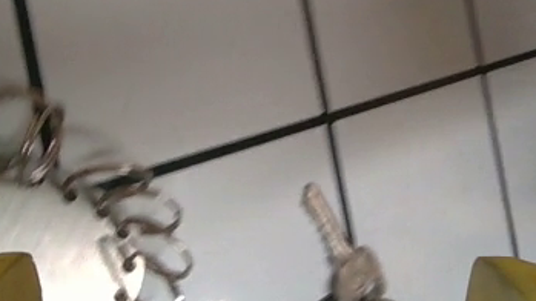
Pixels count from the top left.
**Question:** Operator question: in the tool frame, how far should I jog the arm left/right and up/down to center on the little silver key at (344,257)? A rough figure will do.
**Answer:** 3 cm to the right / 9 cm down.

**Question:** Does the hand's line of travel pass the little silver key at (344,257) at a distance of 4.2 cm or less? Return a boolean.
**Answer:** False

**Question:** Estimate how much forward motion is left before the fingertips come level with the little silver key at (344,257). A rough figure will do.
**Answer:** 9 cm.

